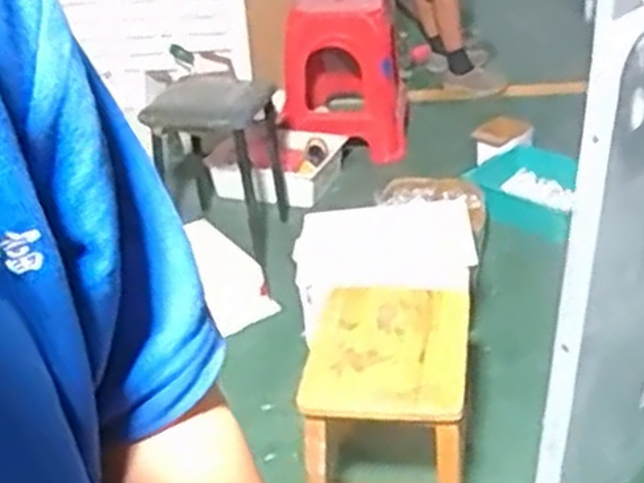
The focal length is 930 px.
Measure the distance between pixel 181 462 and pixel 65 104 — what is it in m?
0.153

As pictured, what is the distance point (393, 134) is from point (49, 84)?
8.670 ft

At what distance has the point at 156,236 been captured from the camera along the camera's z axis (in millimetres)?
381

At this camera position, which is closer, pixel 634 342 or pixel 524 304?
pixel 634 342

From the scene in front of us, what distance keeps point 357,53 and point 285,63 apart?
0.219 meters

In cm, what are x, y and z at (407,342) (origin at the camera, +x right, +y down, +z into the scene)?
(14.4, 16.7, 156.7)

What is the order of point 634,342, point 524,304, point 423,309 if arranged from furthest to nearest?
point 524,304
point 423,309
point 634,342

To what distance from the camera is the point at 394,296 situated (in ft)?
5.444

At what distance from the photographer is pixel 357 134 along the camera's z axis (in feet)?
9.404

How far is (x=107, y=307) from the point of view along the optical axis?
0.347 m

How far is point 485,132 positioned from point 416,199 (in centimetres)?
61.8

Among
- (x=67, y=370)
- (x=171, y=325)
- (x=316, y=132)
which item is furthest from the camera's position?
(x=316, y=132)

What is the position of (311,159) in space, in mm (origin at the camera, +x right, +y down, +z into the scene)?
(-29, -239, 2725)

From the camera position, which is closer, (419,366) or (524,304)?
(419,366)

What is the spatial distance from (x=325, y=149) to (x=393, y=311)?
4.046ft

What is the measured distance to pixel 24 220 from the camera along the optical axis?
0.972 ft

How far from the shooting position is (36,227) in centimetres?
29.8

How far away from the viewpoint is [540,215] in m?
2.377

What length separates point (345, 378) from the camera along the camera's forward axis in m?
1.497

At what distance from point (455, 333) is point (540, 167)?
4.102 ft

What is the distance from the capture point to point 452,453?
1516mm

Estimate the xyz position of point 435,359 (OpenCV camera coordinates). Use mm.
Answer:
(186, 192, 1535)

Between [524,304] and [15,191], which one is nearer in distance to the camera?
[15,191]
